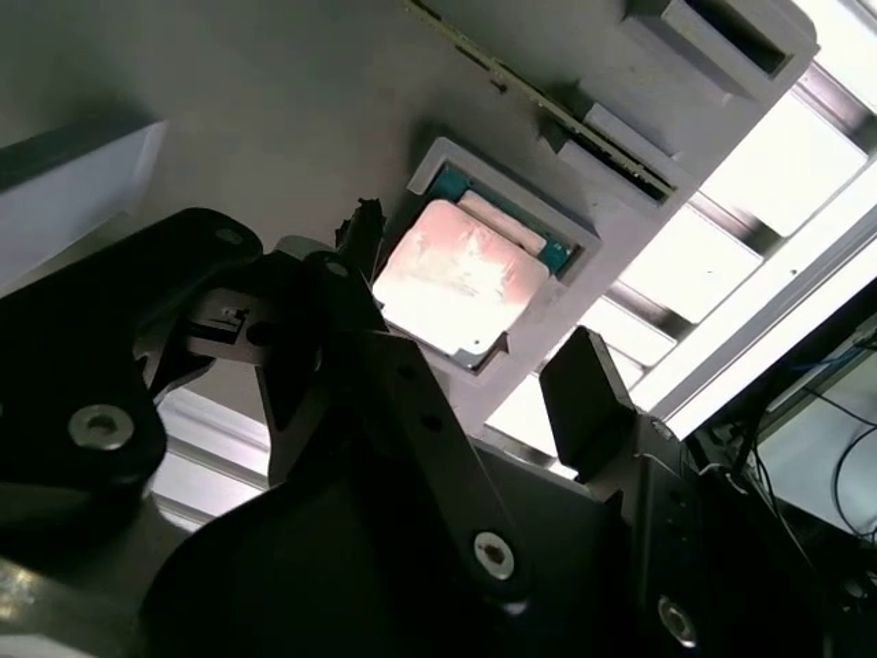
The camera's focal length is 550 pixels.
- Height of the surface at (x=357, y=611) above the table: 12.7 cm
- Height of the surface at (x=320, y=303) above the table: 7.1 cm
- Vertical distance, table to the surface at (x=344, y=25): 0.0 cm
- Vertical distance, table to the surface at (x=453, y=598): 12.5 cm
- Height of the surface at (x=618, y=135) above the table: 2.3 cm
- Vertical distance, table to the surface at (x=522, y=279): 1.5 cm
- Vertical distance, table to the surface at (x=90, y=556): 12.6 cm
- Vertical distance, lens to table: 15.9 cm
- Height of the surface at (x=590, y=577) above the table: 11.4 cm
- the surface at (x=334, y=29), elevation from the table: 0.0 cm
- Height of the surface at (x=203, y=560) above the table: 12.5 cm
